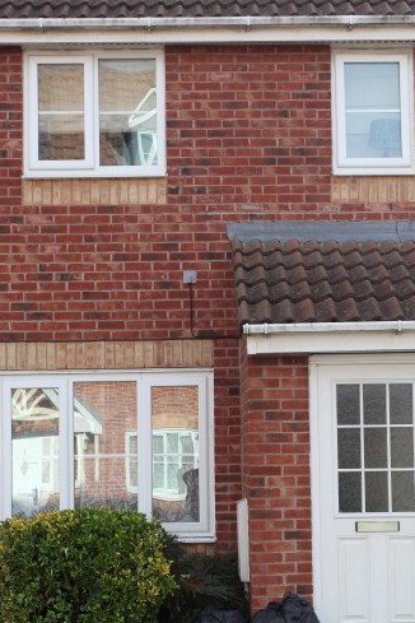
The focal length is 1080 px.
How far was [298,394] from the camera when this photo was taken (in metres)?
8.34

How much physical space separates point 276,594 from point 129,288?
3037 millimetres

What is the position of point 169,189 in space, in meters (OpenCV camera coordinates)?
(-0.33, -1.10, 9.75)

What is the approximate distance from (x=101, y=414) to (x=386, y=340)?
2.76 metres

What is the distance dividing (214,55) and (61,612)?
5.11 meters

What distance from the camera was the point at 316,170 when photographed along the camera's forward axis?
9775mm

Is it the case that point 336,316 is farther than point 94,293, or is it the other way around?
point 94,293

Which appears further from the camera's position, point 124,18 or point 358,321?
point 124,18

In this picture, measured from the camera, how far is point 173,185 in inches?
384

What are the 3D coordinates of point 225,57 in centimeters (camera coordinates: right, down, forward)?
(17, -230, 991)

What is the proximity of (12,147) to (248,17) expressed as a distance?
241 centimetres

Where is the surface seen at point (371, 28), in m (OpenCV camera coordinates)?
(1.46, -2.52, 9.66)

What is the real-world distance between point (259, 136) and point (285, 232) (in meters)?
0.92

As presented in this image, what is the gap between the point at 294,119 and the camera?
387 inches

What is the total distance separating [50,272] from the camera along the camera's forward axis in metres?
9.63

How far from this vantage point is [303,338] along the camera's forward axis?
8163 millimetres

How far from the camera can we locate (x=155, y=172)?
9.76 m

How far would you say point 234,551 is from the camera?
9268 mm

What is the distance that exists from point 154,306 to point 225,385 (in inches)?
37.2

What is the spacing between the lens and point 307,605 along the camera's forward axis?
7.92 meters

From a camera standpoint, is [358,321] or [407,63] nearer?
[358,321]
